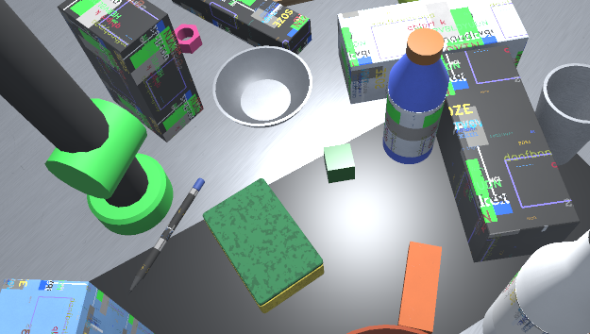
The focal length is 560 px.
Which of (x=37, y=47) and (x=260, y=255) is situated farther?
(x=260, y=255)

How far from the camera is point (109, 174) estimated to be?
18.97 inches

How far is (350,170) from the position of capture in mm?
570

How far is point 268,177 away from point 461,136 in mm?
202

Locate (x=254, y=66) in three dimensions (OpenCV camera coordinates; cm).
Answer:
(-4.8, -11.8, 65.7)

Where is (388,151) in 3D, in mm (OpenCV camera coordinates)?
(98, -16, 592)

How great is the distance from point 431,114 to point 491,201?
0.094 meters

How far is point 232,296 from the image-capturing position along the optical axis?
53.8cm

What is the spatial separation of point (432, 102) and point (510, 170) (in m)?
0.092

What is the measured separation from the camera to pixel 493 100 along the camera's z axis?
21.21 inches

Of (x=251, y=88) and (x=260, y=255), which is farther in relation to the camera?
(x=251, y=88)

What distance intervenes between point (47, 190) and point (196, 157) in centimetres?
16.5

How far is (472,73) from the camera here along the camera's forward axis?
55.6 cm

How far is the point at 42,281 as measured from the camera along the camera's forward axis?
38.1 cm

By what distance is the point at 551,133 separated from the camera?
1.731 feet

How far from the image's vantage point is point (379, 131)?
2.015ft
